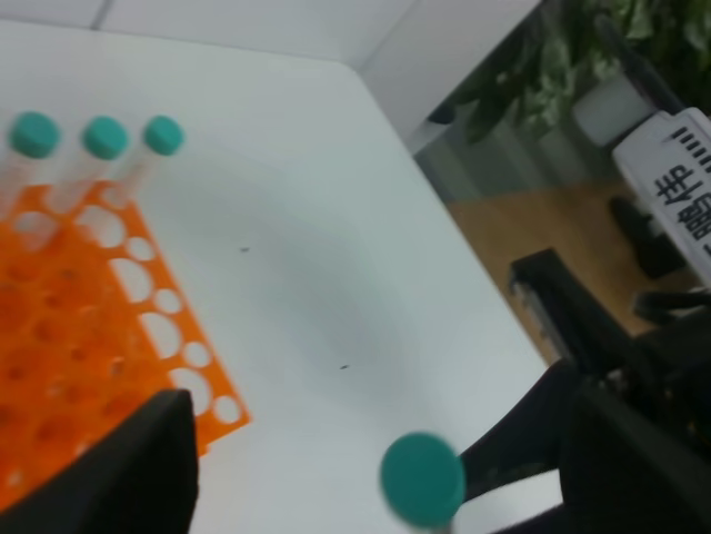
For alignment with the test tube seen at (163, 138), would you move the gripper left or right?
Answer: Left
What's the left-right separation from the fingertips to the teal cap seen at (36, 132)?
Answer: 14.8cm to the left
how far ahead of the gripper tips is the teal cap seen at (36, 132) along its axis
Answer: 20.4cm
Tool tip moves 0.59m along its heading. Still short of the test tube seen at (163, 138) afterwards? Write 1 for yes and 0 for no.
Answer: 0
